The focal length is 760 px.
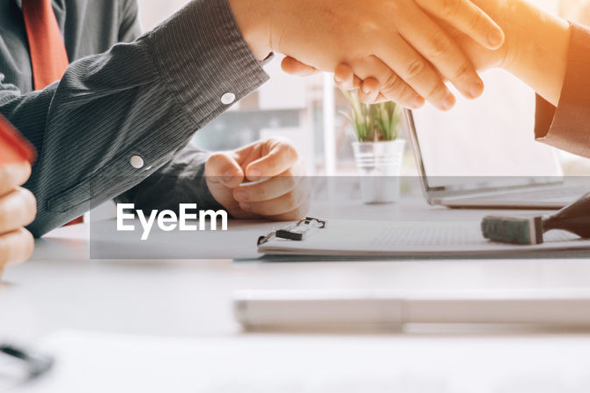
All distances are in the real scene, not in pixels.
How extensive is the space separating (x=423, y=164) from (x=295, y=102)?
78.6 inches

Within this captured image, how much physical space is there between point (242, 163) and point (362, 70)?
30 centimetres

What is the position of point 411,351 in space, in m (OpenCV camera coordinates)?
(0.06, 0.08, 0.40)

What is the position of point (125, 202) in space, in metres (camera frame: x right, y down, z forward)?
(-0.29, 0.01, 1.31)

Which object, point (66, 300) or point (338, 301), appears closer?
point (338, 301)

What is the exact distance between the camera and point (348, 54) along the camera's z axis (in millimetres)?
878

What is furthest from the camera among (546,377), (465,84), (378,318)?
(465,84)

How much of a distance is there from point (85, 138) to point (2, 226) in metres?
0.24

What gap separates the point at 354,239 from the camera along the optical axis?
0.77 metres

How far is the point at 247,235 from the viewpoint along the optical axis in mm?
898

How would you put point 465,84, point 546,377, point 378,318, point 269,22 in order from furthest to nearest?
point 465,84 > point 269,22 > point 378,318 > point 546,377

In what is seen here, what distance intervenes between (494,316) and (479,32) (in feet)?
1.68

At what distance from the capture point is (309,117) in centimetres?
332

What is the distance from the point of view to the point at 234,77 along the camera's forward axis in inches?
32.0

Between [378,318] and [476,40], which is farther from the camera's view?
[476,40]

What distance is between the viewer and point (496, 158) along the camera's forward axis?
62.4 inches

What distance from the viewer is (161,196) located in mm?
1196

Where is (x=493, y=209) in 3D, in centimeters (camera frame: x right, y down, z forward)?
(27, 2, 106)

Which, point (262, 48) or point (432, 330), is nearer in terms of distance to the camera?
point (432, 330)

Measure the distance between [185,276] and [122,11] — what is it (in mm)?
1107

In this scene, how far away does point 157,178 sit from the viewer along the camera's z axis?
1213 mm

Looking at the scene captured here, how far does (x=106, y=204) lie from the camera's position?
4.66 feet

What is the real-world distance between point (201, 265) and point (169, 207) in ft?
1.61
